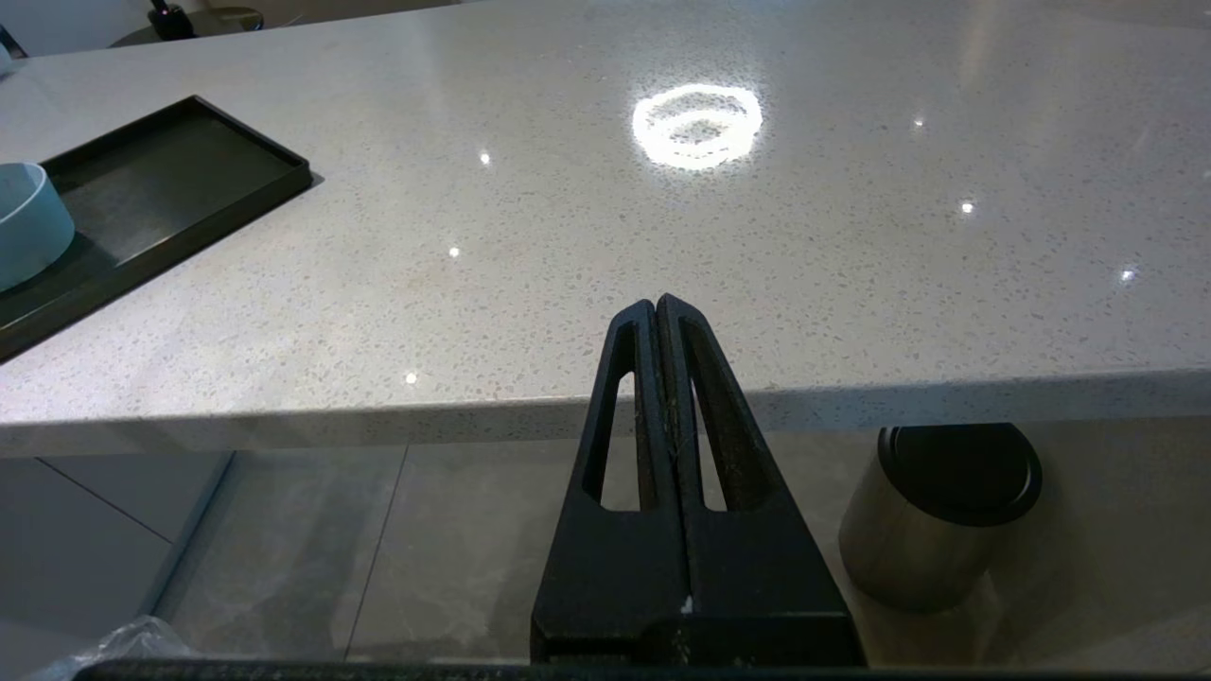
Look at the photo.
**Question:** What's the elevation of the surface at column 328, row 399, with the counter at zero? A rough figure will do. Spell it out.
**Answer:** zero centimetres

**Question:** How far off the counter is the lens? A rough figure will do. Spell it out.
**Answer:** twenty-five centimetres

